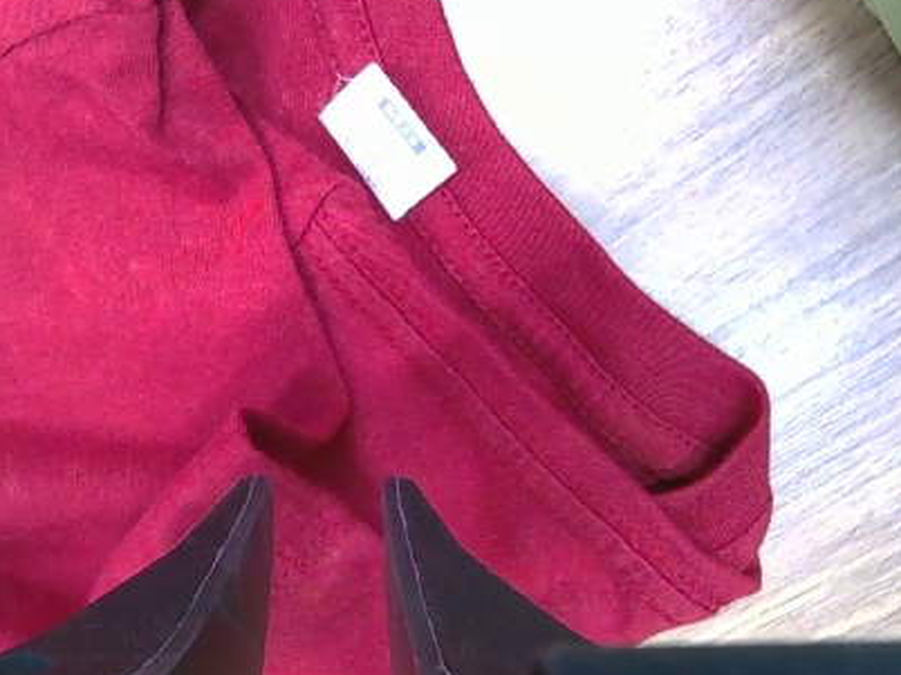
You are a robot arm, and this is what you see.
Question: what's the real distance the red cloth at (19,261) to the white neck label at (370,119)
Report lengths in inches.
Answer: ~3.1 inches

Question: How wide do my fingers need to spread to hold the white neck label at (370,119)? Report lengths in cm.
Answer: ~1.5 centimeters

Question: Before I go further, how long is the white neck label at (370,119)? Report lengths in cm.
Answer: ~2.6 centimeters

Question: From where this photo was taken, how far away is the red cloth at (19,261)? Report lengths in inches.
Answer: ~7.2 inches

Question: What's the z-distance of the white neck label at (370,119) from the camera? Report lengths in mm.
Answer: ~171 millimeters

